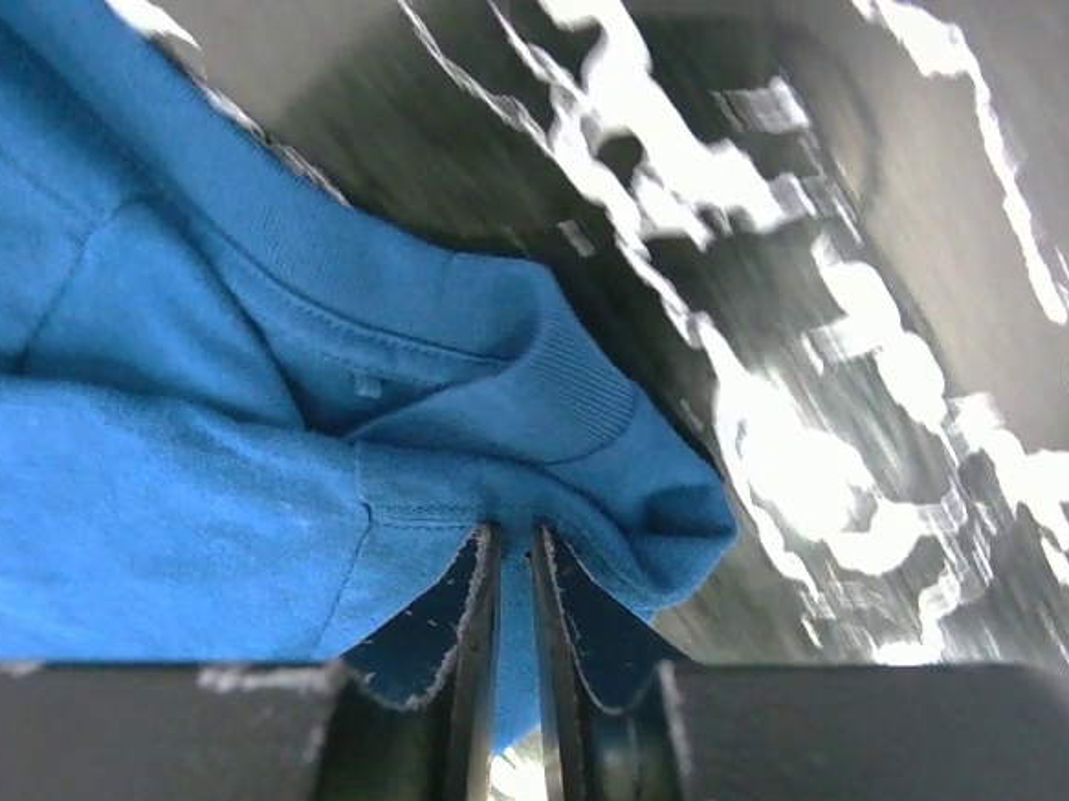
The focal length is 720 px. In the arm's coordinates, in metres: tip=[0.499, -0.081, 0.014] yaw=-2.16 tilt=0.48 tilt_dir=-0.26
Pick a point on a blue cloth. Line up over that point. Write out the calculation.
Blue cloth: at (231, 411)
Spot straight below the gripper: (514, 541)
Error right in the picture ≈ -0.057 m
Error up in the picture ≈ 0.027 m
Picture right, in the arm's axes = (cos(yaw), sin(yaw)) = (cos(-2.16), sin(-2.16)) = (-0.556, -0.831)
Picture up, in the arm's axes = (-sin(yaw), cos(yaw)) = (0.831, -0.556)
Move = error right × picture right + error up × picture up = -0.057 × (-0.556, -0.831) + 0.027 × (0.831, -0.556) = (0.054, 0.032) m
Target = tip + move = (0.499, -0.081) + (0.054, 0.032) = (0.553, -0.049) m
Distance to move = √(0.054² + 0.032²) = 0.063 m
Lined up before moving (within 0.02 m)? 0.063 ≥ 0.02, so no
